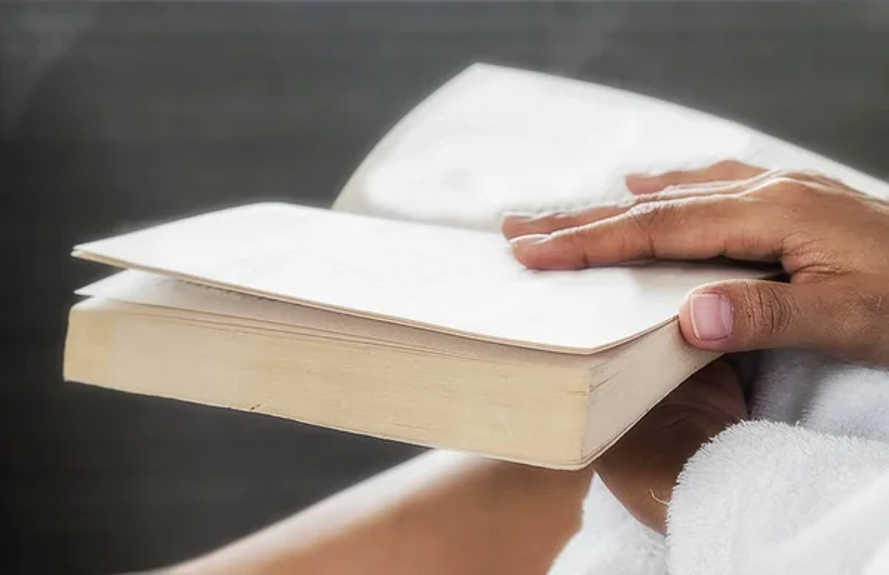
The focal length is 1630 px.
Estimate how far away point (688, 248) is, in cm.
52.1
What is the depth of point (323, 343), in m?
0.456
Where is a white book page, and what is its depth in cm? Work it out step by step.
Location: (412, 276)
Edge pixels: (80, 246), (750, 276)
Size in the image = sqrt((750 - 80)^2 + (276 - 246)^2) = 671 px
Physical size: about 20.0 cm
Depth = focal length * physical size / size in the image = 1630 * 20.0 / 671 = 48.6 cm
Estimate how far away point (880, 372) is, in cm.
51.3
